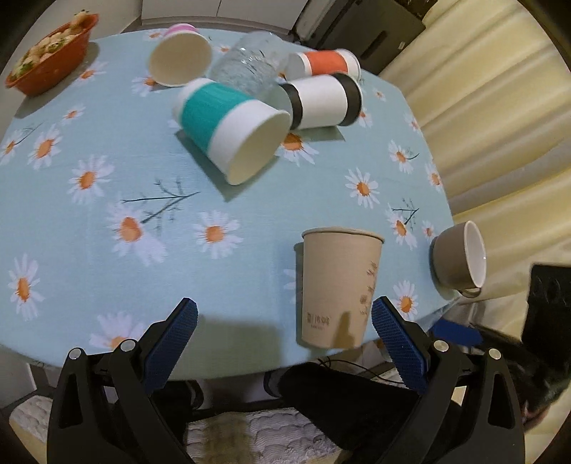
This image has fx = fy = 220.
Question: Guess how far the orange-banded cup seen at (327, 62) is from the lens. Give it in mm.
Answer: 219

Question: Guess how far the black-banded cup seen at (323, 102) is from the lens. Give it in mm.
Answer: 196

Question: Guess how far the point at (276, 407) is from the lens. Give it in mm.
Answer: 459

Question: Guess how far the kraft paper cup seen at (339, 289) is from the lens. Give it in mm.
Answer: 148

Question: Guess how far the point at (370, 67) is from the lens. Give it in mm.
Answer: 848

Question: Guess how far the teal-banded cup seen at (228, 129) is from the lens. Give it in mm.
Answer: 136

